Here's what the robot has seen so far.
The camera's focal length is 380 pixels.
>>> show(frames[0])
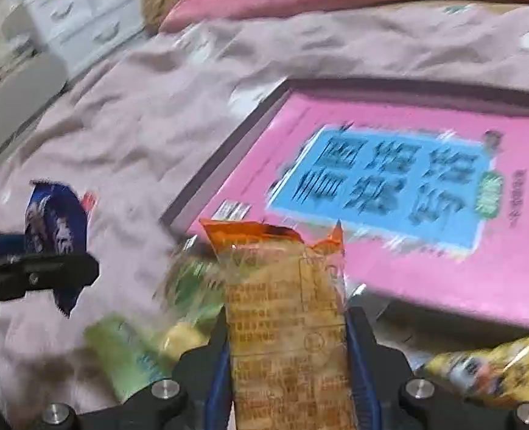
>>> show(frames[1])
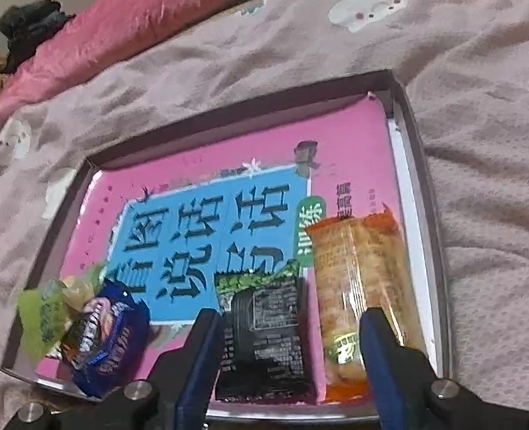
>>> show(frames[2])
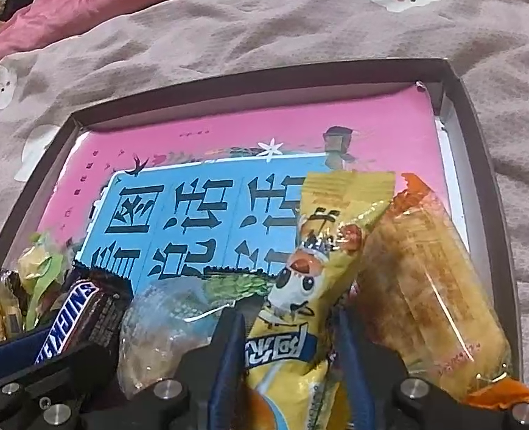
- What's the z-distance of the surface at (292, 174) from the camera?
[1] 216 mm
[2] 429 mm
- 1
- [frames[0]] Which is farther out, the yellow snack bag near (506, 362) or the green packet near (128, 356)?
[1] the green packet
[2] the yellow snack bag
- 1
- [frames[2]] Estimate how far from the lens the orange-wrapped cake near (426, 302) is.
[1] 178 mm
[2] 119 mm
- 2
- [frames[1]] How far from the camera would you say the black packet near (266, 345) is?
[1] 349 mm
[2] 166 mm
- 2
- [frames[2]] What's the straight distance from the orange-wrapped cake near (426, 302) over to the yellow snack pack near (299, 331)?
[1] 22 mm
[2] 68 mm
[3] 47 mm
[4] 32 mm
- 3
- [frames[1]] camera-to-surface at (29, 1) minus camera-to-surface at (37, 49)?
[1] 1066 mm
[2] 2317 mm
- 1
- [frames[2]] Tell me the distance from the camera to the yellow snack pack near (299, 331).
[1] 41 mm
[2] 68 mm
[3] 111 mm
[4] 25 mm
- 3
